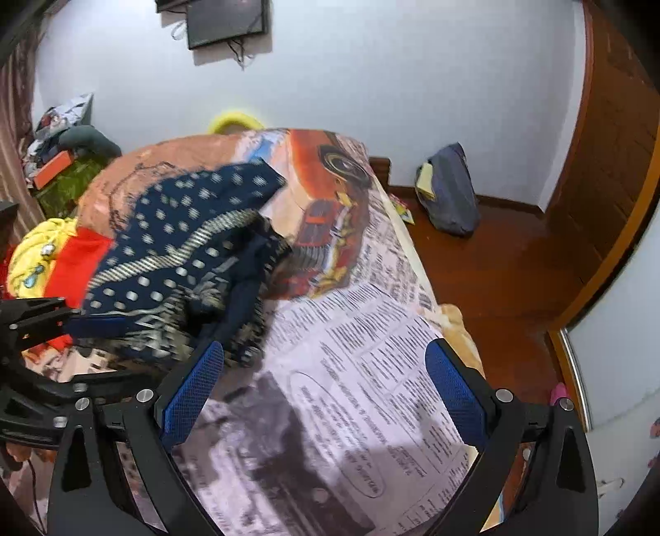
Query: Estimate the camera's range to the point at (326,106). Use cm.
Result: about 103.2 centimeters
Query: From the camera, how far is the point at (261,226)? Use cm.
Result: about 27.0 centimeters
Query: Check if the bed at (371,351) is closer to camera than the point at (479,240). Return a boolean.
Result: true
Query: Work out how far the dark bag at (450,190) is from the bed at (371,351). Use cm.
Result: about 114.5 centimeters
